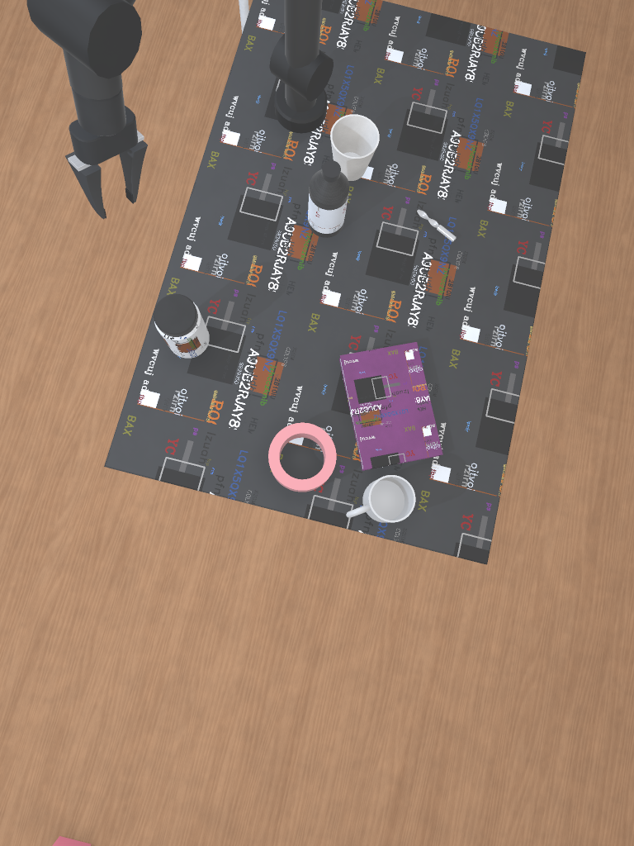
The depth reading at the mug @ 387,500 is 992 mm.
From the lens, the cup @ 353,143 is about 1081 mm away.
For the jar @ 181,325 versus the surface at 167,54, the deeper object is the surface at 167,54.
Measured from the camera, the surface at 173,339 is 918 mm away.
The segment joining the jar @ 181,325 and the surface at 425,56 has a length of 753 mm.
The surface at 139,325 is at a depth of 1873 mm.
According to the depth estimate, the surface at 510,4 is 2140 mm from the camera.
